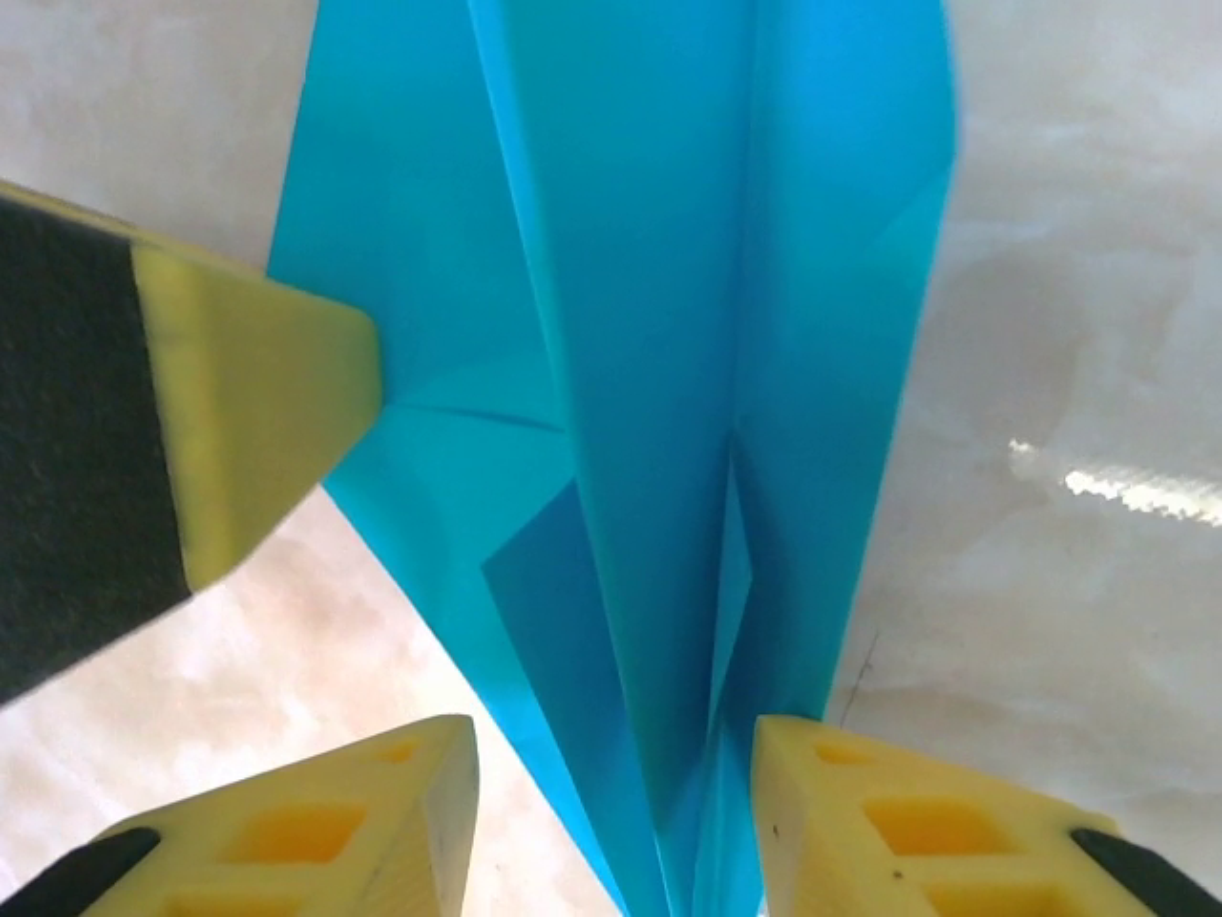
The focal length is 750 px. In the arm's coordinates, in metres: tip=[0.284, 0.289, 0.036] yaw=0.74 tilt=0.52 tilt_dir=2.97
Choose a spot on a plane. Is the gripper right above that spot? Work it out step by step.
Plane: pixel (650, 381)
Going straight down, the gripper lands at: (645, 714)
Offset right in the image: about 0.001 m
Offset up in the image: about 0.046 m
Image right, in the arm's axes = (cos(yaw), sin(yaw)) = (cos(0.74), sin(0.74)) = (0.738, 0.674)
Image up, in the arm's axes = (-sin(yaw), cos(yaw)) = (-0.674, 0.738)
Move = offset right * image right + offset up * image up = 0.001 * (0.738, 0.674) + 0.046 * (-0.674, 0.738) = (-0.030, 0.035) m
Target = tip + move = (0.284, 0.289) + (-0.030, 0.035) = (0.254, 0.324) m
Distance to move = sqrt((-0.030)^2 + 0.035^2) = 0.046 m
Lined up (within 0.02 m)? 0.046 >= 0.02, so no
